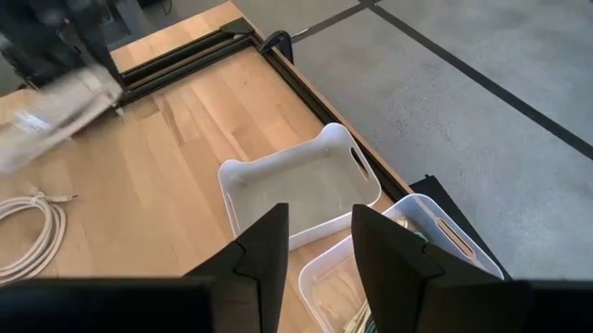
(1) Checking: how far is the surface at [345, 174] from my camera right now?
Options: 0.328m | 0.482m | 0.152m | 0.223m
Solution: 0.482m
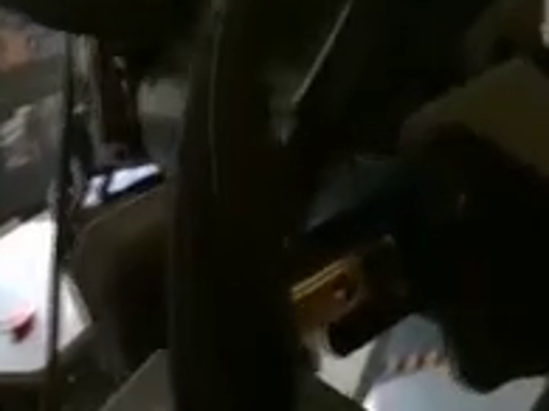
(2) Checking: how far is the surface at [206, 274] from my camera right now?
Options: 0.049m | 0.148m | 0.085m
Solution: 0.085m
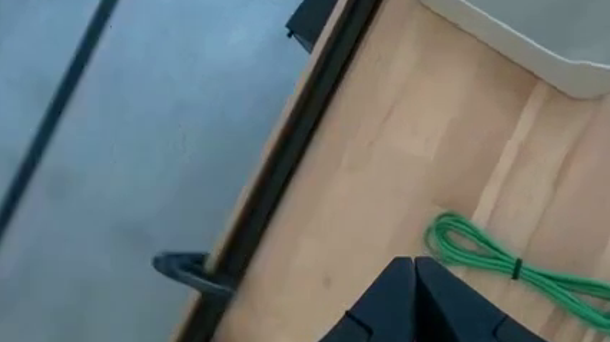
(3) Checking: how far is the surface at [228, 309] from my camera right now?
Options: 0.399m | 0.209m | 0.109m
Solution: 0.399m
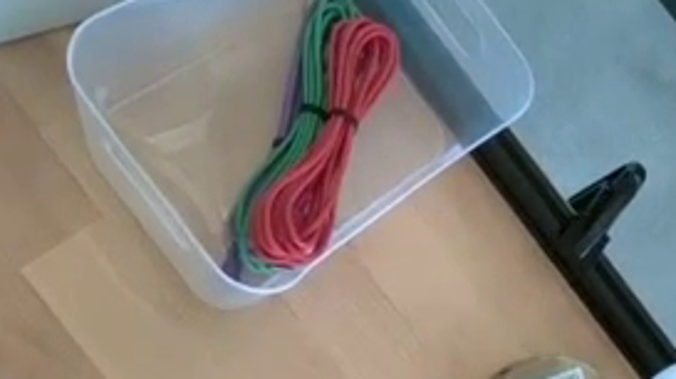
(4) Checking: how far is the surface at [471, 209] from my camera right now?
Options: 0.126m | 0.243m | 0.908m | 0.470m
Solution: 0.470m
